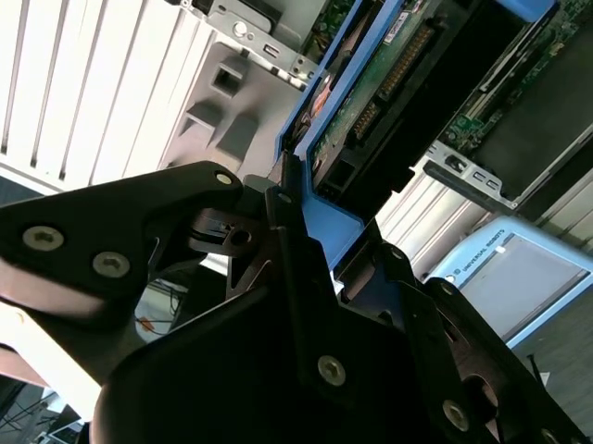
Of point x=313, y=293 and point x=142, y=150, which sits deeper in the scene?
point x=142, y=150
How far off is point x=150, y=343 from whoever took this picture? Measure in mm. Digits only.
64
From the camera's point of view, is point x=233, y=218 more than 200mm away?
no
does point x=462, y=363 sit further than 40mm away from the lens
yes
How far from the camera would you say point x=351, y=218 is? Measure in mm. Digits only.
132
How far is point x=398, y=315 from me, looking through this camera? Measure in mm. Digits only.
96
